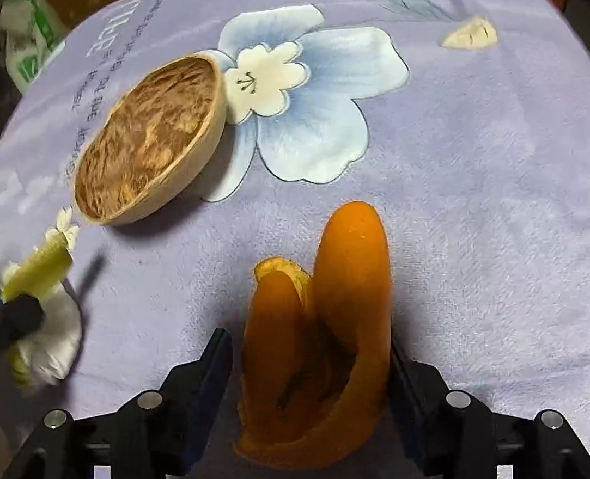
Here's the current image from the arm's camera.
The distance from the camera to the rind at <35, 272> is 4.5 inches.
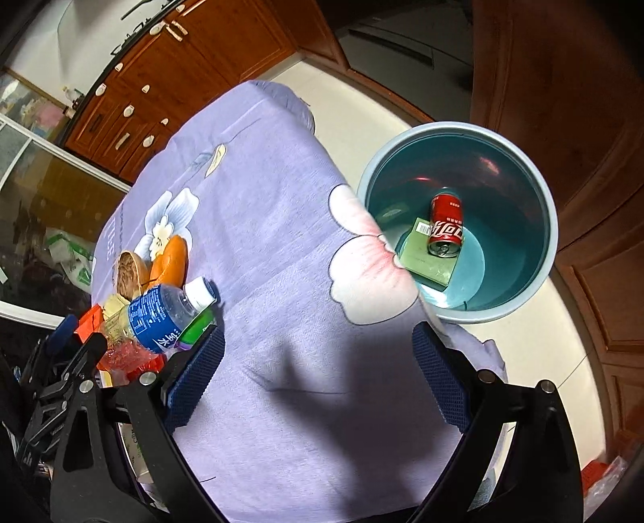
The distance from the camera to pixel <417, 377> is 5.8 inches.
